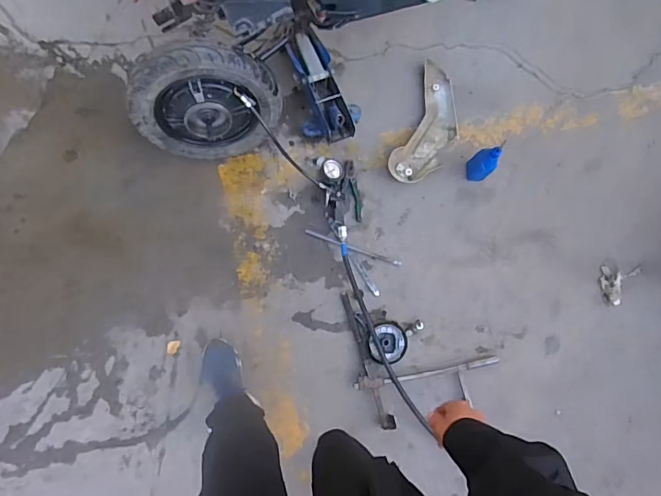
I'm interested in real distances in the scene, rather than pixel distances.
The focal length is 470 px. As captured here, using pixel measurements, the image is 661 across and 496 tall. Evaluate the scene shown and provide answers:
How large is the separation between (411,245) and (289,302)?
1.334ft

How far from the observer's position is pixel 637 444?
142.1cm

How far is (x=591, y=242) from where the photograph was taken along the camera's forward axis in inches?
56.59

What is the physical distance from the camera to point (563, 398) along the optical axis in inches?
55.94

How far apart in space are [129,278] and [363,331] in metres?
0.705

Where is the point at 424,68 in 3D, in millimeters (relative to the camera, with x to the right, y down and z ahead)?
(292, -556, 1474)

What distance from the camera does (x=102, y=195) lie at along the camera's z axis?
141.2cm

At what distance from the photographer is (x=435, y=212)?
1.454 meters

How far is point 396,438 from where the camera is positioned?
133.0 centimetres

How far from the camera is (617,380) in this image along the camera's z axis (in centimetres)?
145.3

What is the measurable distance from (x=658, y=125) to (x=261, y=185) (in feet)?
4.047

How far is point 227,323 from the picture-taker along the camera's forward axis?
137.1 cm

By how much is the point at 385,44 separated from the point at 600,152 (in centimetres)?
74.3

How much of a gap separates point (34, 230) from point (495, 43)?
5.113ft

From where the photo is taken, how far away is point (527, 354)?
4.673ft

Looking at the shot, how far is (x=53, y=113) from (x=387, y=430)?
1357 mm

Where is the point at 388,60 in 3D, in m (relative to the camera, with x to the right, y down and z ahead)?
(0.181, -0.587, 1.486)

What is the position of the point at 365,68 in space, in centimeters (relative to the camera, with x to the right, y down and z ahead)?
(11.0, -56.3, 149.2)
